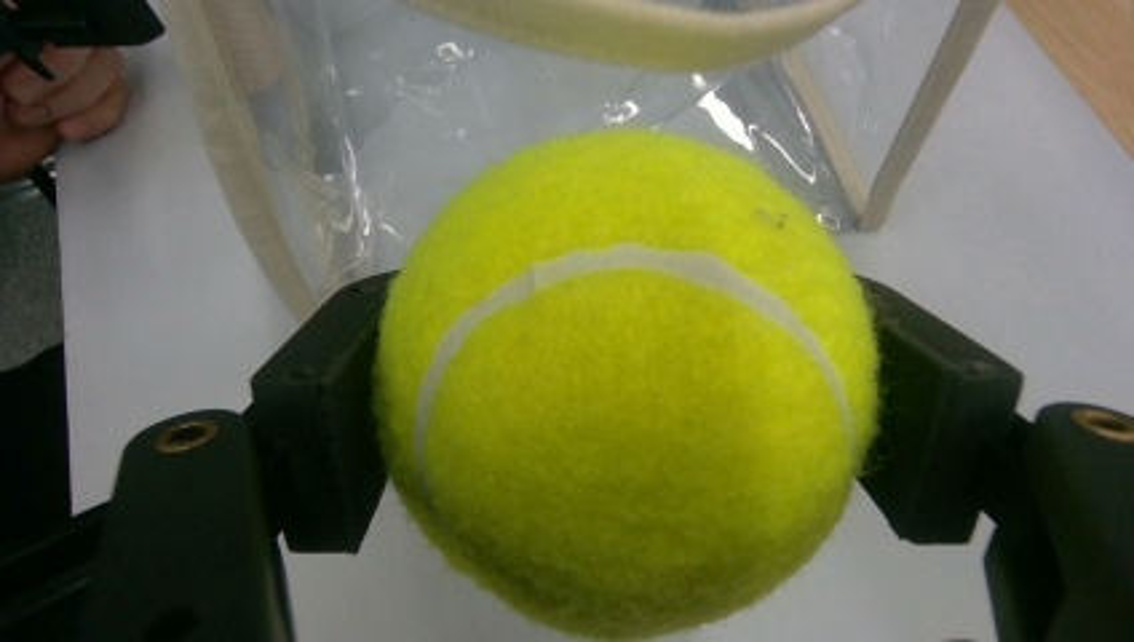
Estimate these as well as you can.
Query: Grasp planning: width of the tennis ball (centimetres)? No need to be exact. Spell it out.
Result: Six centimetres
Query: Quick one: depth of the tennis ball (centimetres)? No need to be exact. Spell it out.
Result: Six centimetres
